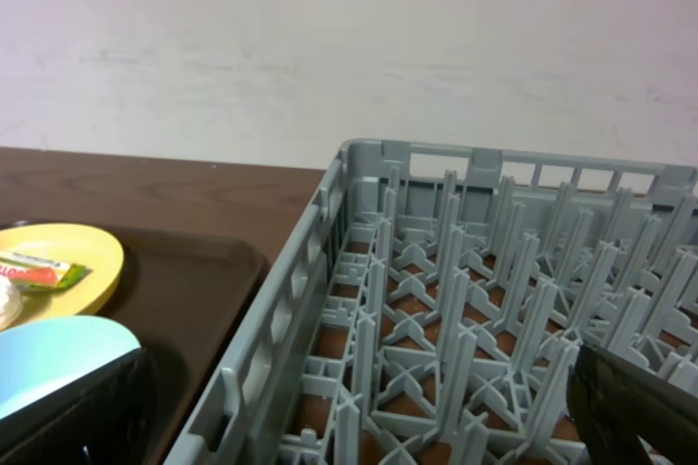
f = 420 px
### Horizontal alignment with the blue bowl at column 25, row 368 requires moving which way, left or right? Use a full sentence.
The blue bowl at column 25, row 368 is positioned to the gripper's left.

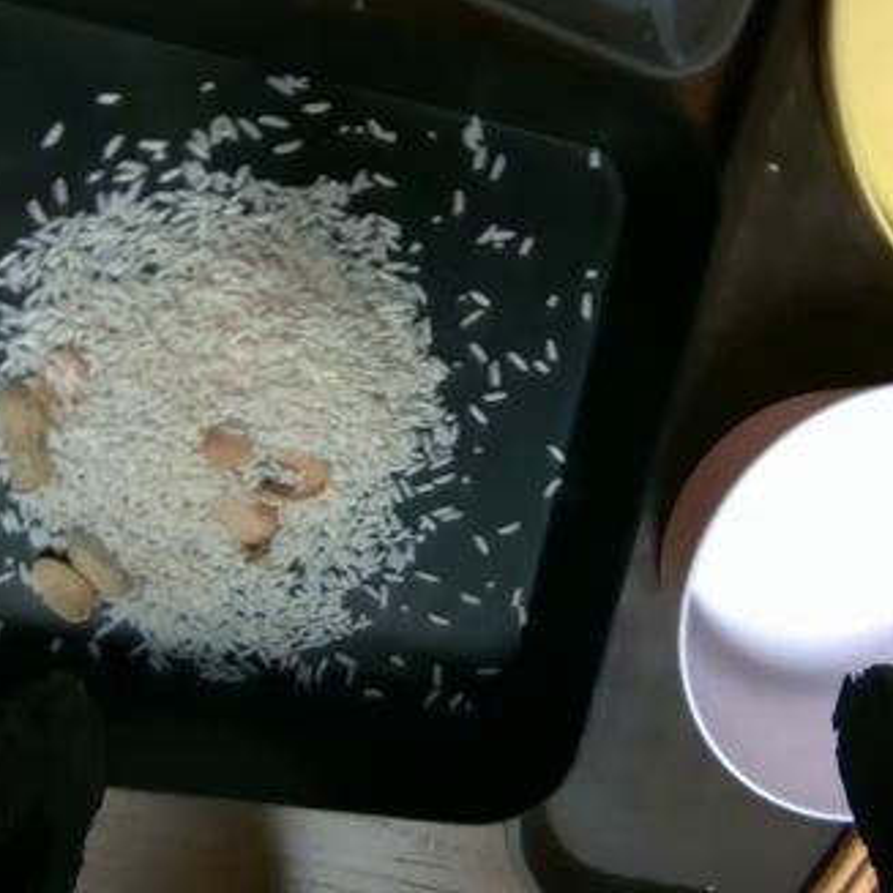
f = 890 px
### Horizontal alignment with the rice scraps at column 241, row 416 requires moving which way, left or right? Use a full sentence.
The rice scraps at column 241, row 416 is positioned to the gripper's left.

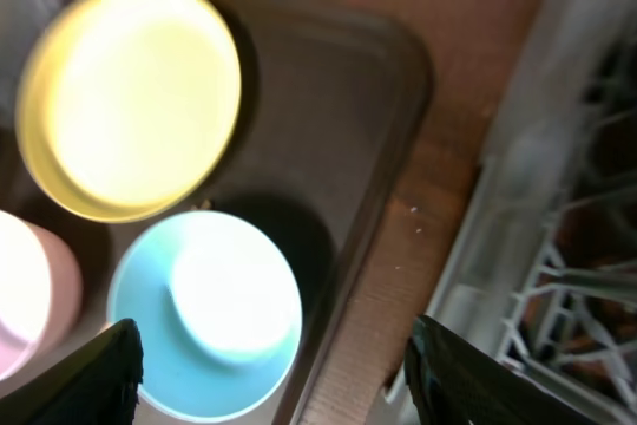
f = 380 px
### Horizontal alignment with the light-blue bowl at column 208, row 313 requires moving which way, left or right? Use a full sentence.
The light-blue bowl at column 208, row 313 is positioned to the gripper's left.

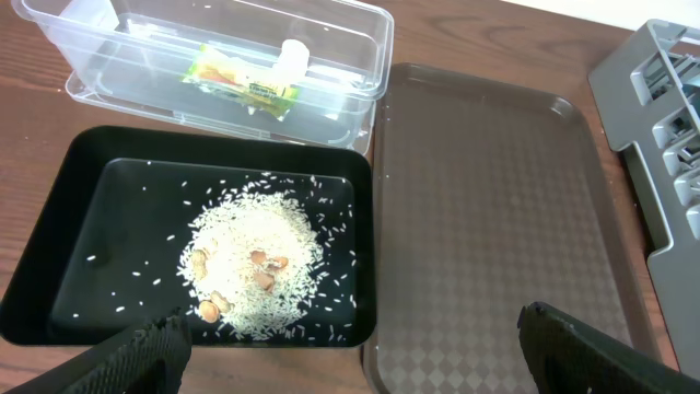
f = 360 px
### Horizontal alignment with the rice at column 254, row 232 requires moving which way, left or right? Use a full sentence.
The rice at column 254, row 232 is positioned to the gripper's left.

